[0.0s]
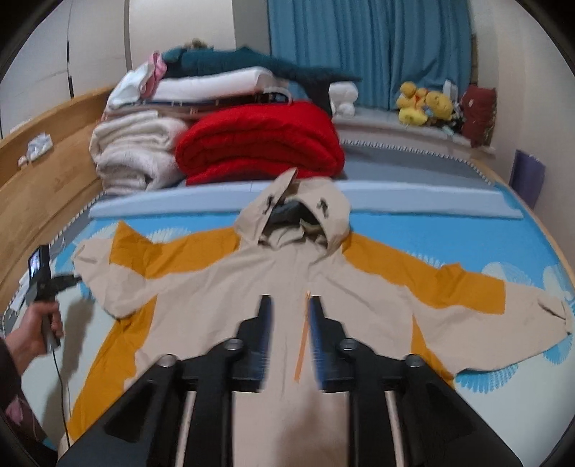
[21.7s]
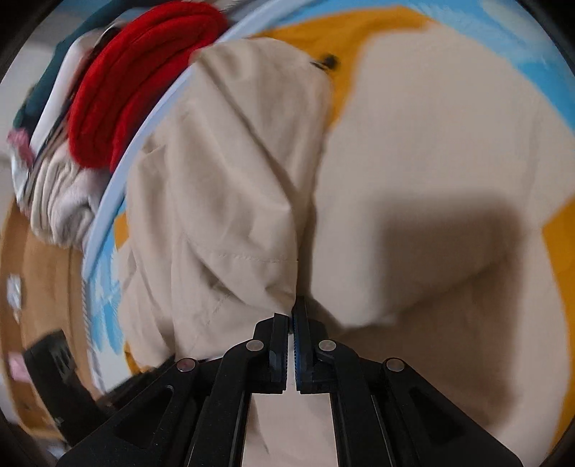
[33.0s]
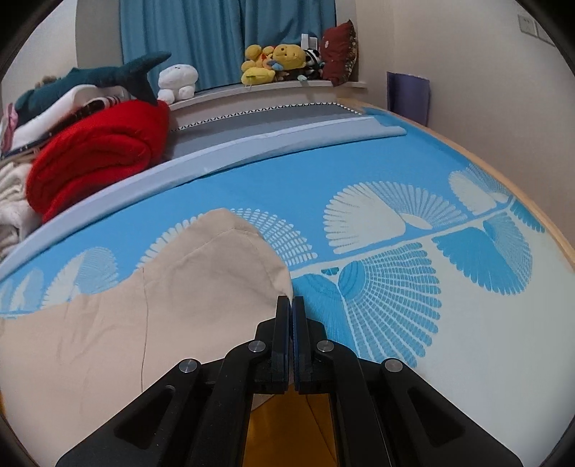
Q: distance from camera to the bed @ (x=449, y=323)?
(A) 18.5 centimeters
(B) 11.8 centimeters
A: (A)
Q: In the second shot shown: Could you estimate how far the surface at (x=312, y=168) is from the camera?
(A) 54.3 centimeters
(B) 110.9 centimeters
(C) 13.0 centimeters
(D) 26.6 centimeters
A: (C)
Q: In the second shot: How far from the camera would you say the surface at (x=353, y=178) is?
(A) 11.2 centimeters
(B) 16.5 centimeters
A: (A)
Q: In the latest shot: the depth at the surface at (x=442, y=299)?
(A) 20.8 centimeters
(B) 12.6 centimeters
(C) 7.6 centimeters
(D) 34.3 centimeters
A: (A)
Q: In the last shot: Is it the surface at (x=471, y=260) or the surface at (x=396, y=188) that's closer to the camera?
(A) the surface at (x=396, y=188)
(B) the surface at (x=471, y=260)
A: (B)
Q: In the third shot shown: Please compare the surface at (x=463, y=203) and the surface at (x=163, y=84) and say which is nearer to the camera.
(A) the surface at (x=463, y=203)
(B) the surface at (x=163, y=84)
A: (A)
